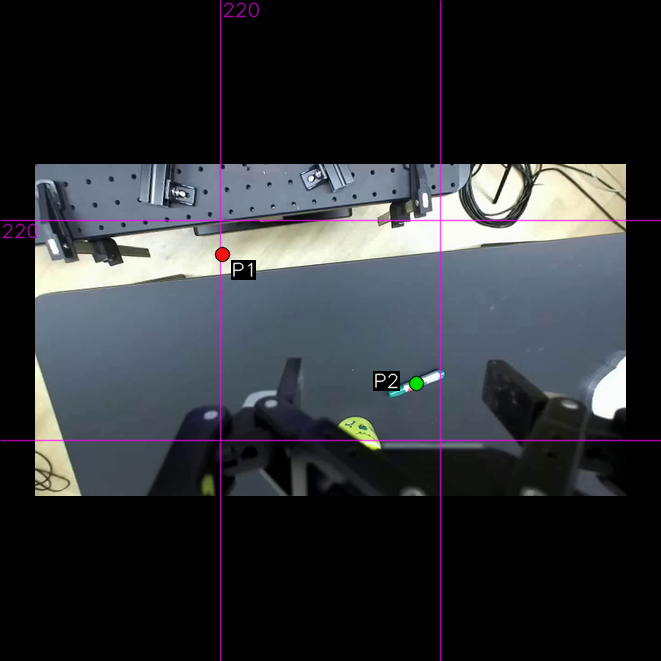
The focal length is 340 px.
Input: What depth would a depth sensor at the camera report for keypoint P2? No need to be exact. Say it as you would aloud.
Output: sixty-nine centimetres
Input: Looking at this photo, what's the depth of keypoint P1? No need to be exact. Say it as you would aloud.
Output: one hundred thirty-four centimetres
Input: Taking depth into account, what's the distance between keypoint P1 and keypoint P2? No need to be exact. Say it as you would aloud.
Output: ninety-eight centimetres
